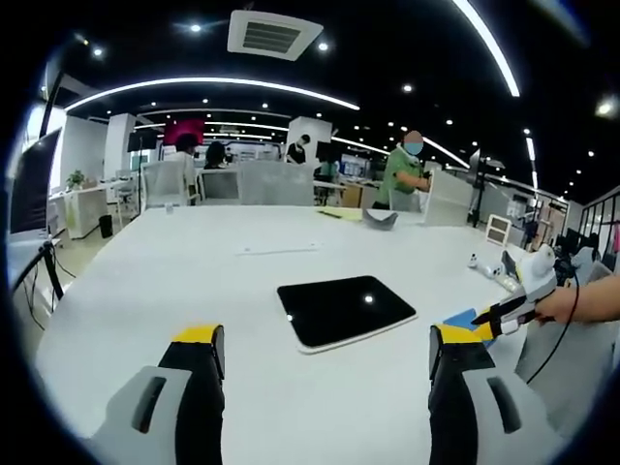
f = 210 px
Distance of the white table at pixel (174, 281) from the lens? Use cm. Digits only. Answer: 32.8
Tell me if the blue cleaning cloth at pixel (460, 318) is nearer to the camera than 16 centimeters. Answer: No.
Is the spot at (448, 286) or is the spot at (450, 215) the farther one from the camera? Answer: spot at (450, 215)
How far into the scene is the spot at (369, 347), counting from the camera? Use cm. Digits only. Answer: 26.4
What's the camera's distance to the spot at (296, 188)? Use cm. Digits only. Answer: 122.8
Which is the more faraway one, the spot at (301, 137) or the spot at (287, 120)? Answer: spot at (287, 120)
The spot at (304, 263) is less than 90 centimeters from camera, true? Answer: Yes.
